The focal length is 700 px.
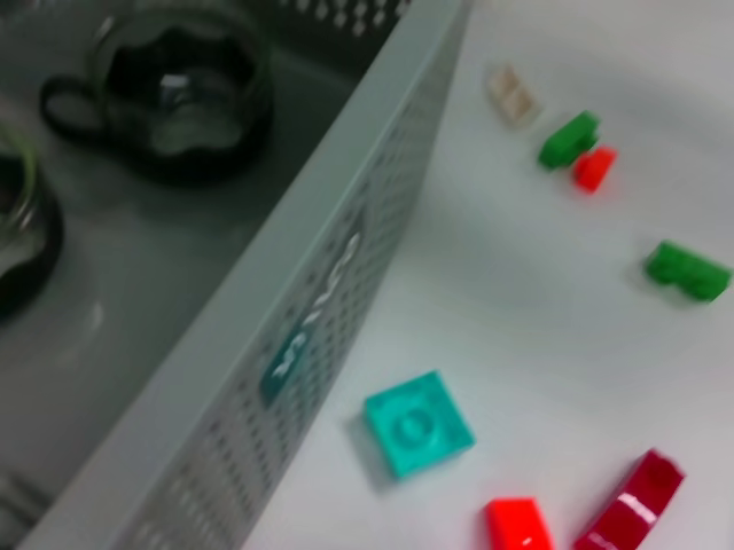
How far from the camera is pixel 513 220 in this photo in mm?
319

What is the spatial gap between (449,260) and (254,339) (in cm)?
20.1

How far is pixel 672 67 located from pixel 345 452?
10.80 inches

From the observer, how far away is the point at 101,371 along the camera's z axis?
26.3cm

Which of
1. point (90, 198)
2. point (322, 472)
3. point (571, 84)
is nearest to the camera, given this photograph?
point (322, 472)

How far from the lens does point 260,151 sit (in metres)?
0.308

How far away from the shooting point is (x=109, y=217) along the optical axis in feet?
0.979

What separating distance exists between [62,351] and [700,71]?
1.126 feet

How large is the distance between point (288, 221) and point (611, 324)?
21.0 cm

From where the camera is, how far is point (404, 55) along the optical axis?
0.148 metres

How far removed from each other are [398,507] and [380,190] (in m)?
0.122

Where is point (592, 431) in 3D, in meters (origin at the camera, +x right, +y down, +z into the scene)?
(0.090, 0.059, 0.271)

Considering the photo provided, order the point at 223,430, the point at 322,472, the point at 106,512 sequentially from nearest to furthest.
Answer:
1. the point at 106,512
2. the point at 223,430
3. the point at 322,472

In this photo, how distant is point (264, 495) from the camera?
222 millimetres

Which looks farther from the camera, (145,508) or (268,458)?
(268,458)

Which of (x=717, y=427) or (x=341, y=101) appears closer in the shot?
(x=717, y=427)

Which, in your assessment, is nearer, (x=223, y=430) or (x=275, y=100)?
(x=223, y=430)

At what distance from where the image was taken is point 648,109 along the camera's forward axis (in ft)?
1.180

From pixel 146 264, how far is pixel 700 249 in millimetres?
242

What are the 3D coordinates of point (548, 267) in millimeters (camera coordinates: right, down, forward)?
(83, -5, 307)

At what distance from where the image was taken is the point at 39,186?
26.0cm

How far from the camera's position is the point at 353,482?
25.5cm

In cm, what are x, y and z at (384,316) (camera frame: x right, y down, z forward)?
(1.1, 1.6, 29.0)
